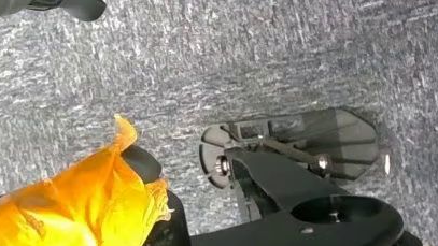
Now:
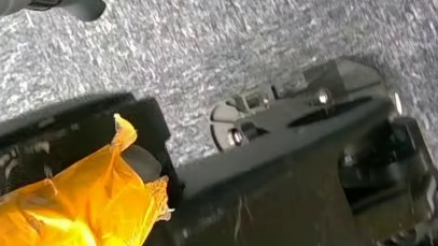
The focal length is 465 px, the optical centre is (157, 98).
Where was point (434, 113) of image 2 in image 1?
[419, 180]
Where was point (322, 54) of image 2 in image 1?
[324, 100]
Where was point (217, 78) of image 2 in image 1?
[216, 100]
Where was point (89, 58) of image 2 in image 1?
[91, 51]
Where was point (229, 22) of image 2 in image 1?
[239, 47]
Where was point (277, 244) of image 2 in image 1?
out of view
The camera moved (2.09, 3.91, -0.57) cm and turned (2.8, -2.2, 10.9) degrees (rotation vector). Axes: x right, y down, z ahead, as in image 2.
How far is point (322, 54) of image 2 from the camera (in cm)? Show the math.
Match in image 1: (324, 100)
Lens distortion: small
Without the rotation = (324, 100) rotated by (-2.8, 2.2, -10.9) degrees = (344, 89)
Parallax in y = 89 − 54 = 35 px
Pixels from centre = 89 − 98 = -9 px
Depth = (focal length × move down − pixels from centre × move ahead) / parallax = (465 × 3.91 − (-9) × (-0.57)) / 35 = (1818.15 − 5.13) / 35 = 1813.02 / 35 = 51.8 cm
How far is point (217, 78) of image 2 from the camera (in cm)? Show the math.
Match in image 1: (216, 100)
Lens distortion: small
Without the rotation = (216, 100) rotated by (-2.8, 2.2, -10.9) degrees = (236, 110)
Parallax in y = 110 − 78 = 32 px
Pixels from centre = 110 − 98 = 12 px
Depth = (focal length × move down − pixels from centre × move ahead) / parallax = (465 × 3.91 − 12 × (-0.57)) / 32 = (1818.15 − (-6.84)) / 32 = 1824.99 / 32 = 57.0 cm
